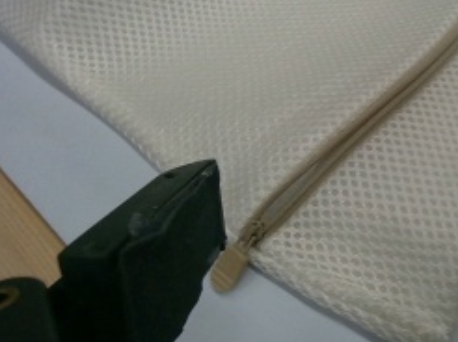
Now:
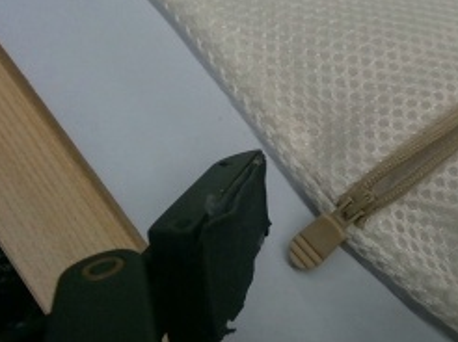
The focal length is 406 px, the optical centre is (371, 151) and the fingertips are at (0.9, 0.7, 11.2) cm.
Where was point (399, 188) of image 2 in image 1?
[285, 214]
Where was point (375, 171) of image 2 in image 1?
[261, 206]
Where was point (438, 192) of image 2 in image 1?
[314, 211]
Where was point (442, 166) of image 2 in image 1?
[316, 190]
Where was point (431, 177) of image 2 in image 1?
[308, 201]
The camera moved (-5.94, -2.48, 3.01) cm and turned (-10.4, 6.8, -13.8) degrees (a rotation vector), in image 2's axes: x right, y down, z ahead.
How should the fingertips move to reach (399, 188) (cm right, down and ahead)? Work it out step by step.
Match in image 1: (285, 214)
Lens distortion: small
With the camera's turn undone = (285, 214) rotated by (10.4, -6.8, 13.8) degrees = (230, 113)
Parallax in x = 230 - 399 = -169 px
Pixels from centre = 230 - 371 = -141 px
Depth = (focal length * move right - pixels from centre * move ahead) / parallax = (406 * (-5.94) - (-141) * 3.01) / (-169) = (-2411.64 - (-424.41)) / (-169) = -1987.23 / (-169) = 11.8 cm
Right of the camera = (x - centre x) * depth / focal length = (399 - 371) * 11.8 / 406 = 0.8 cm
Down from the camera = (y - centre y) * depth / focal length = (188 - 151) * 11.8 / 406 = 1.1 cm
Offset = (right, down, depth) - fingertips = (0.8, 1.1, 11.8) - (0.9, 0.7, 11.2) = (-0.1, 0.4, 0.6) cm
Is that point where the fingertips would close? yes
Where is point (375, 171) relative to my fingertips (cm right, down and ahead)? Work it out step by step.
Match in image 1: (261, 206)
Lens distortion: small
With the camera's turn undone = (261, 206) rotated by (10.4, -6.8, 13.8) degrees = (206, 98)
Parallax in x = 206 - 375 = -169 px
Pixels from centre = 206 - 371 = -165 px
Depth = (focal length * move right - pixels from centre * move ahead) / parallax = (406 * (-5.94) - (-165) * 3.01) / (-169) = (-2411.64 - (-496.65)) / (-169) = -1914.99 / (-169) = 11.3 cm
Right of the camera = (x - centre x) * depth / focal length = (375 - 371) * 11.3 / 406 = 0.1 cm
Down from the camera = (y - centre y) * depth / focal length = (171 - 151) * 11.3 / 406 = 0.6 cm
Offset = (right, down, depth) - fingertips = (0.1, 0.6, 11.3) - (0.9, 0.7, 11.2) = (-0.8, -0.1, 0.1) cm
Is that point where the fingertips would close? yes
